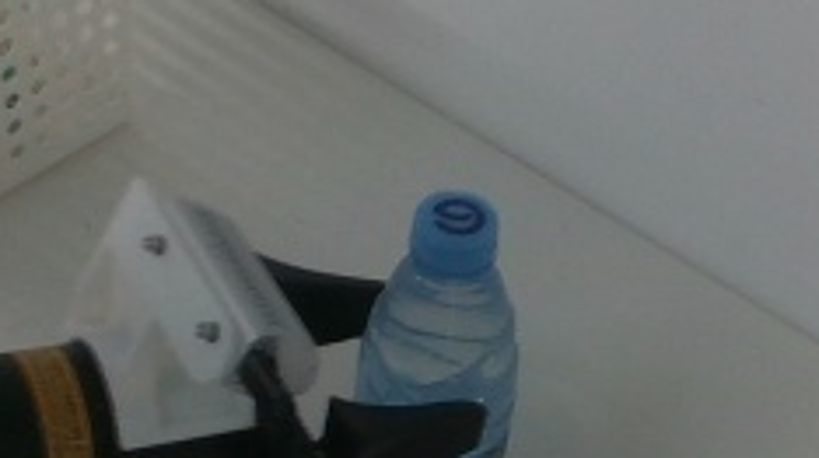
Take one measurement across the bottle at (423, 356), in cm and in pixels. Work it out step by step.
Real size: about 6.1 cm
Edges: (358, 350), (518, 365)
Apparent size = sqrt((518 - 358)^2 + (365 - 350)^2) = 161 px
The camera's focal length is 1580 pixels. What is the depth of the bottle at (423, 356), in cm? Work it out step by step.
Distance from the camera = focal length * real size / apparent size = 1580 * 6.1 / 161 = 59.9 cm
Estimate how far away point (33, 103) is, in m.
0.75
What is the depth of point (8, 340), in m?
0.73
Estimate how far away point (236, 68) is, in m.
0.87
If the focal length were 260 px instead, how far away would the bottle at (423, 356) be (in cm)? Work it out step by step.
Distance from the camera = focal length * real size / apparent size = 260 * 6.1 / 161 = 9.9 cm
